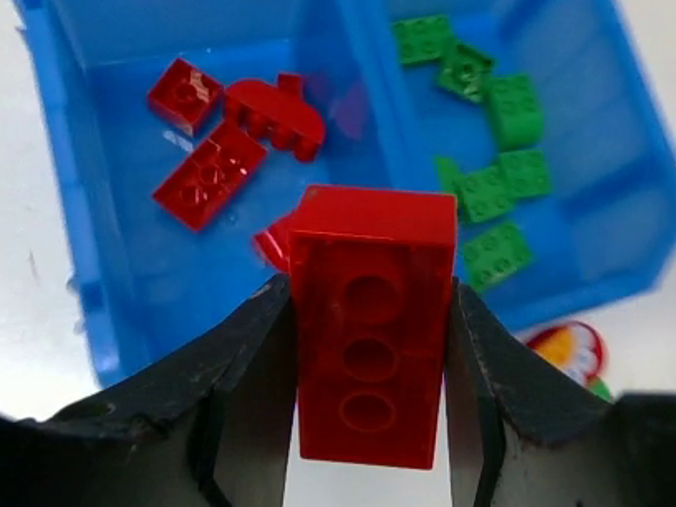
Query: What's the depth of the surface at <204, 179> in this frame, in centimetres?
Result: 37.5 centimetres.
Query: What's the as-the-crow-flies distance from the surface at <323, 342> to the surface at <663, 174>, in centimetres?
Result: 29.8 centimetres.
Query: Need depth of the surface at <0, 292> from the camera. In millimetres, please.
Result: 363 millimetres.
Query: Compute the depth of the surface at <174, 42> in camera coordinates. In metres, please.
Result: 0.393 metres.
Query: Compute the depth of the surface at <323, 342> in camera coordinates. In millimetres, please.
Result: 104 millimetres.
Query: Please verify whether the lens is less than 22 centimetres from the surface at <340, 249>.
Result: Yes.
